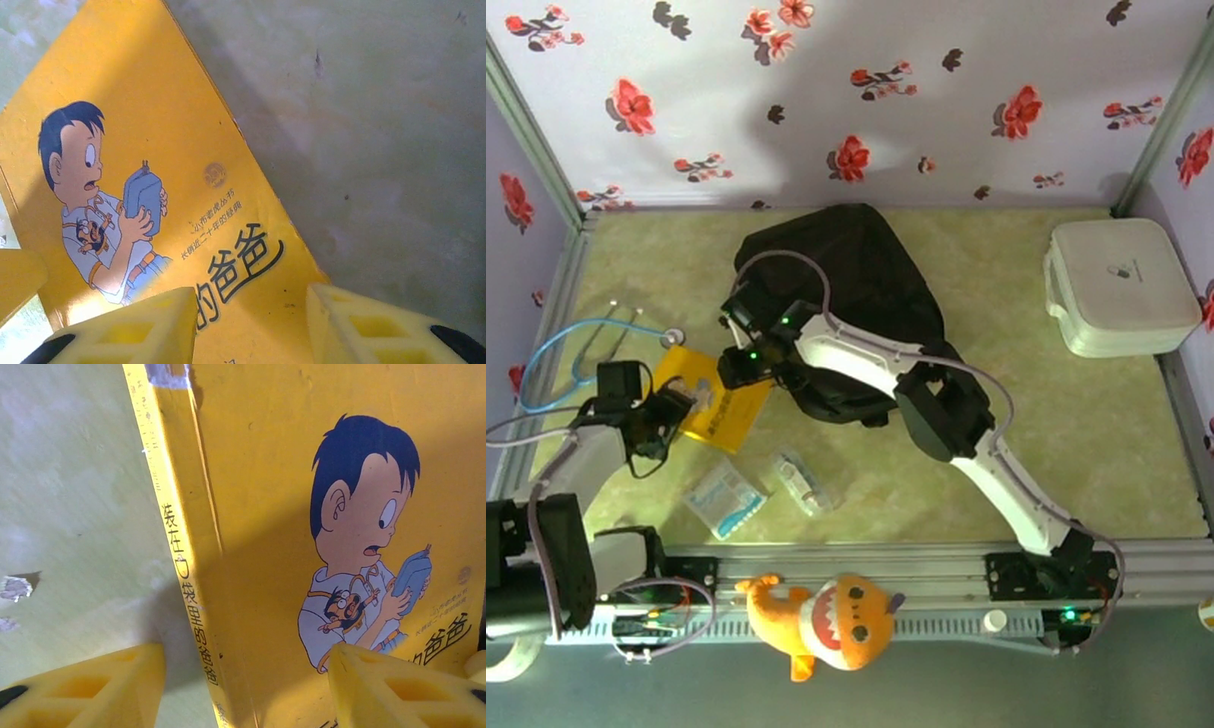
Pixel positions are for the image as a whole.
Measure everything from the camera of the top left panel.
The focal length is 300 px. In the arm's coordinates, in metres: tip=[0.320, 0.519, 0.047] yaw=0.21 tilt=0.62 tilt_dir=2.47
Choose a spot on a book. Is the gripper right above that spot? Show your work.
Book: at (152, 151)
Where the gripper would land: (266, 285)
Gap right in the image ≈ -0.049 m
Gap up in the image ≈ 0.051 m
Image right, in the arm's axes = (cos(yaw), sin(yaw)) = (cos(0.21), sin(0.21)) = (0.978, 0.208)
Image up, in the arm's axes = (-sin(yaw), cos(yaw)) = (-0.208, 0.978)
Move = gap right × image right + gap up × image up = -0.049 × (0.978, 0.208) + 0.051 × (-0.208, 0.978) = (-0.059, 0.040) m
Target = tip + move = (0.320, 0.519) + (-0.059, 0.040) = (0.261, 0.559) m
Length of the move = √((-0.059)² + 0.040²) = 0.071 m
Lined up (within 0.02 m)? 0.071 ≥ 0.02, so no
